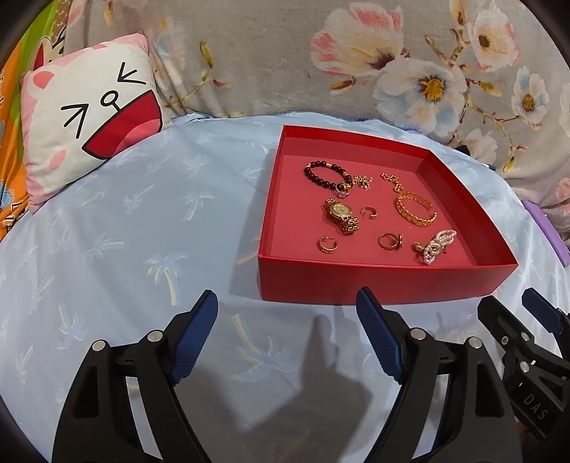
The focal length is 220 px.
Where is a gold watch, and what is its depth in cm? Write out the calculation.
Location: (341, 215)
Edge pixels: (333, 221), (350, 207)
Apparent size = sqrt((350 - 333)^2 + (221 - 207)^2) = 22 px
Real size ≈ 2.2 cm
Depth = focal length * real size / apparent size = 220 * 2.2 / 22 = 22.0 cm
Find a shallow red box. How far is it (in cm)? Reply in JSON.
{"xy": [385, 281], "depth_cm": 12.3}
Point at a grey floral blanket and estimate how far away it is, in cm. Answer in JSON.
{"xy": [320, 53], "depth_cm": 31.5}
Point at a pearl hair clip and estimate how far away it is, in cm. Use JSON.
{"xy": [436, 245], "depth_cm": 17.8}
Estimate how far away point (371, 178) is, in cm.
28.2
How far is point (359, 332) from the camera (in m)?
0.132
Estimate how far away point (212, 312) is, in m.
0.103
